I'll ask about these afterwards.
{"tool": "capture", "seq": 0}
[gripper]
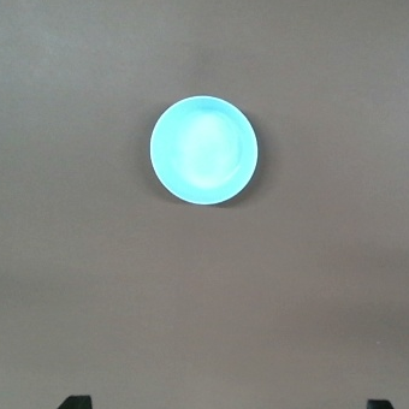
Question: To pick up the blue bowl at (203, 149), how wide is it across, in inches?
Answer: 4.8 in

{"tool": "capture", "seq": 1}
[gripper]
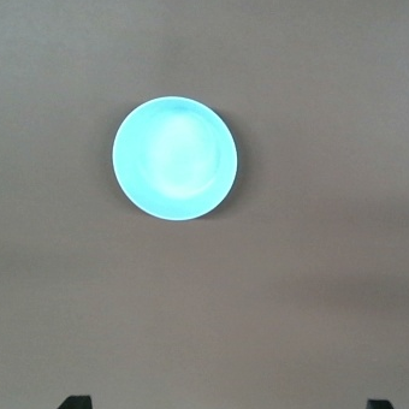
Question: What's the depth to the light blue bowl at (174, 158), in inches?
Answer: 19.3 in

